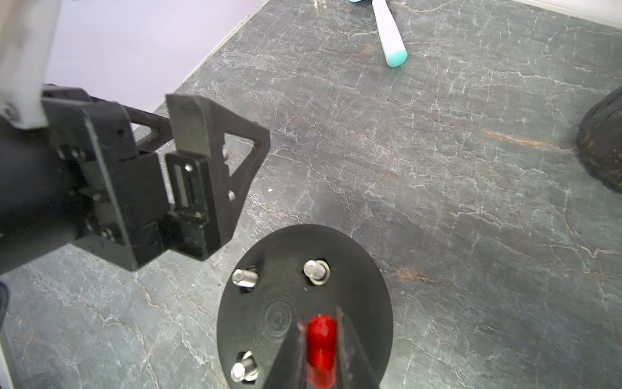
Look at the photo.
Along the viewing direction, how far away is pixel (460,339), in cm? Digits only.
19.9
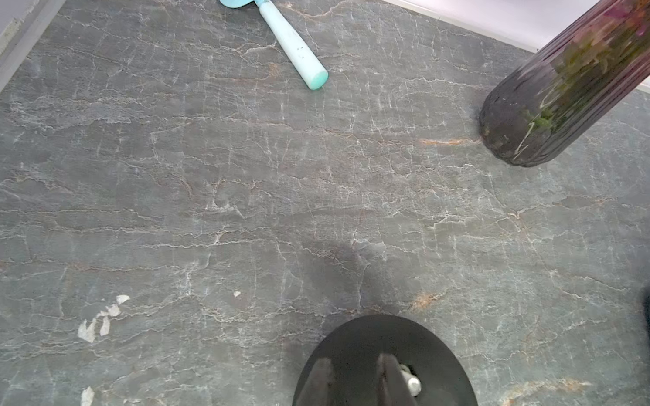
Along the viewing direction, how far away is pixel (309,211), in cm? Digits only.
29.0
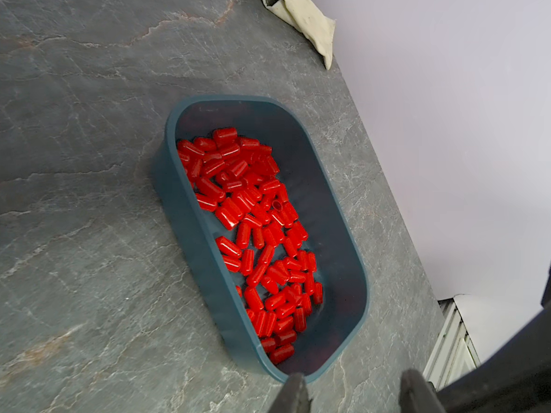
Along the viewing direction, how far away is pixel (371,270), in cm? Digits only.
46.7
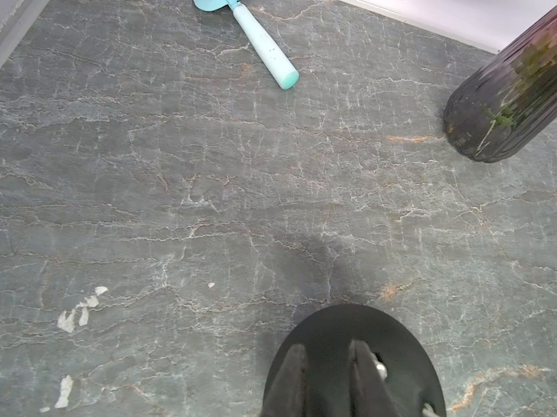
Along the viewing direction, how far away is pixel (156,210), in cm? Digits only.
28.5
